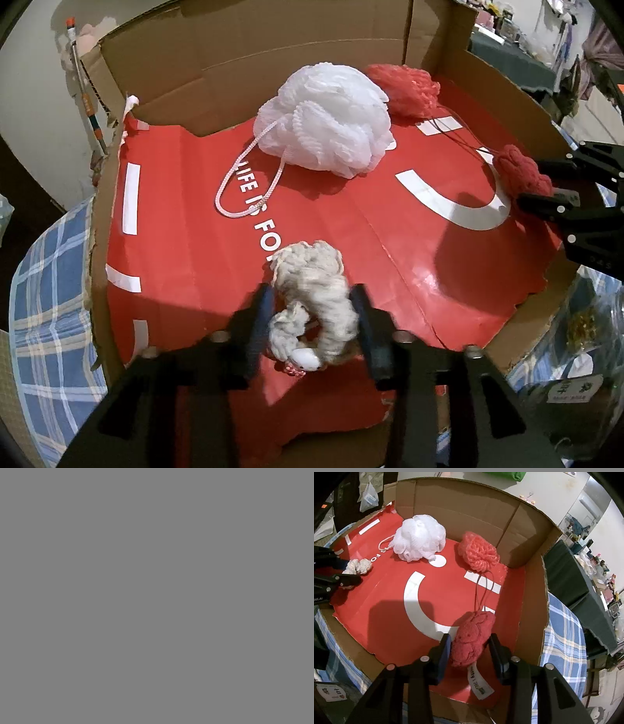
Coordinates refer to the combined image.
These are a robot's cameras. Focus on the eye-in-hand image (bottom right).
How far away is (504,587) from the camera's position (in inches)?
8.04

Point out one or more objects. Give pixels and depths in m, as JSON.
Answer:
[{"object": "red plush", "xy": [473, 638], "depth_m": 0.106}]

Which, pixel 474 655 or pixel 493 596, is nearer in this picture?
pixel 474 655

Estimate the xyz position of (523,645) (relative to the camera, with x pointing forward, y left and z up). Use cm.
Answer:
(11.0, -5.7, -4.1)

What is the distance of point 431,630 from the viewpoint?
5.41 inches

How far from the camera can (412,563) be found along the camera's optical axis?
17.1 centimetres

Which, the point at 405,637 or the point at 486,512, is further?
the point at 486,512

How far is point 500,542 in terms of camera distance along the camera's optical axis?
0.641 ft

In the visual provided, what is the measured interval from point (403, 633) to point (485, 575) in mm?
161

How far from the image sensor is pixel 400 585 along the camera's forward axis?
150mm

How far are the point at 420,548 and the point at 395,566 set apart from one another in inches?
2.19

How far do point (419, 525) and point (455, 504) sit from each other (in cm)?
9.0

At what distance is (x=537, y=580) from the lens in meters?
0.143

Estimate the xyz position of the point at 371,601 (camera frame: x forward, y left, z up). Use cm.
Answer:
(12.6, 13.9, 0.7)

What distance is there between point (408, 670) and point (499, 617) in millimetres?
135

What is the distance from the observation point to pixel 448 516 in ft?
0.603

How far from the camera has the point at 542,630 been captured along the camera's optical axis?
9.4cm

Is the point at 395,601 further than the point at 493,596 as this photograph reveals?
No
